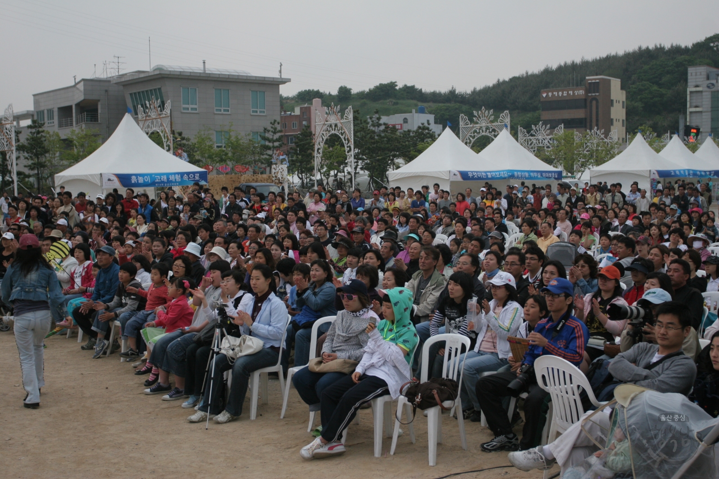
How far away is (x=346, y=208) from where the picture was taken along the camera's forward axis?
14812 mm

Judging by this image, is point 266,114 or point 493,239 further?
point 266,114

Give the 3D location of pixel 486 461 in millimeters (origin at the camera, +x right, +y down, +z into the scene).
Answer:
(877, 1533, 4230)

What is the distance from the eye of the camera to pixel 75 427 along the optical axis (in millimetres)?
5273

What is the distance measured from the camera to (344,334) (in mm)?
4828

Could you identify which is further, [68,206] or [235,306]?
[68,206]

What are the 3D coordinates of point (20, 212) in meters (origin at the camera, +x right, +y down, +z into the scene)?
(-7.78, -0.62, 14.08)

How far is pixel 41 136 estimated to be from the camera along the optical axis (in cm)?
3841

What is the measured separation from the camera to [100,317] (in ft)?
24.5

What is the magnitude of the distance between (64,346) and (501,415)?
6271 millimetres

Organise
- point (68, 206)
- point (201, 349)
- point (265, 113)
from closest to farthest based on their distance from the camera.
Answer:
point (201, 349), point (68, 206), point (265, 113)

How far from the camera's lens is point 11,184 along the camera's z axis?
118 feet

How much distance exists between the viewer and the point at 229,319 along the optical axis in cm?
530

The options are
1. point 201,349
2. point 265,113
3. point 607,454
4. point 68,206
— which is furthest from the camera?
point 265,113

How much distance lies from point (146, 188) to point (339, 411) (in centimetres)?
1805

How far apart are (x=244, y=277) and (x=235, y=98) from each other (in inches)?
1903

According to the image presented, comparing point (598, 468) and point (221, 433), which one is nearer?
point (598, 468)

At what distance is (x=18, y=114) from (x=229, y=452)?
71.5m

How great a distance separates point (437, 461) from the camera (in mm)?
4270

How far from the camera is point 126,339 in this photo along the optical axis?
7359 millimetres

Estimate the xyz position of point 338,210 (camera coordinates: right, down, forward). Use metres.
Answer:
(-0.46, -0.62, 13.23)

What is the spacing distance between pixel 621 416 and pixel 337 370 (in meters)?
2.18

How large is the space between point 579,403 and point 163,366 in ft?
13.0
